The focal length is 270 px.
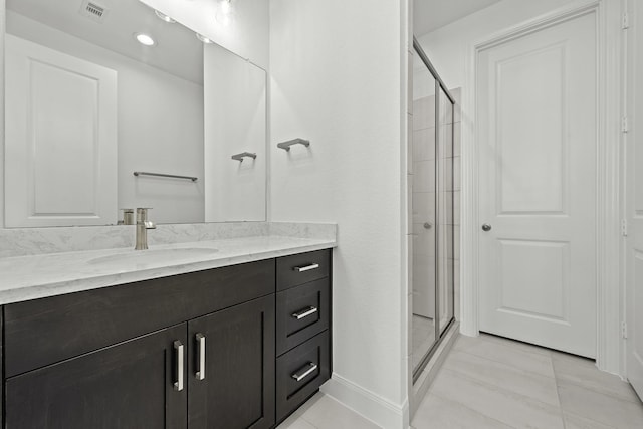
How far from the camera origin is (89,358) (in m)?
0.71

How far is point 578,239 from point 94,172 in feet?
9.62

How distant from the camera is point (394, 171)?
4.19ft

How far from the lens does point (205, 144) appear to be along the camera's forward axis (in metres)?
1.61

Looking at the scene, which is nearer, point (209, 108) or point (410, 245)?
point (410, 245)

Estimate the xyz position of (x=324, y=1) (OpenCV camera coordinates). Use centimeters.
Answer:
(1, -121, 156)

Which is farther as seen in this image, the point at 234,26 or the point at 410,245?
the point at 234,26

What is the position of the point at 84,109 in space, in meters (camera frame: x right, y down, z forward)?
(-1.02, -0.45, 1.18)

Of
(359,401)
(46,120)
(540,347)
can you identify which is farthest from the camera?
(540,347)

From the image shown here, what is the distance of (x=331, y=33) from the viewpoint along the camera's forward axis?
152 cm

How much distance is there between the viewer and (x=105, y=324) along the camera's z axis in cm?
73

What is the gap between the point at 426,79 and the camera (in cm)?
178

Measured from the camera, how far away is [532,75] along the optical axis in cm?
209

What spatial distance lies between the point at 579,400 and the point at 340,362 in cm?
129

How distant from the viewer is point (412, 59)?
1.34 meters

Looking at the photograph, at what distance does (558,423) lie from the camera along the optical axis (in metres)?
1.30

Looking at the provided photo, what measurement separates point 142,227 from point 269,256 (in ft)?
1.97

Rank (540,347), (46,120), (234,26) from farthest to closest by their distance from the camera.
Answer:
(540,347), (234,26), (46,120)

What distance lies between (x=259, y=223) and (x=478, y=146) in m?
1.90

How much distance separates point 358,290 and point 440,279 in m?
0.93

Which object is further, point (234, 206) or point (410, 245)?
point (234, 206)

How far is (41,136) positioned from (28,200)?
257mm

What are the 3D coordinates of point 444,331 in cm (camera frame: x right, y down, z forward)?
(95, 90, 211)
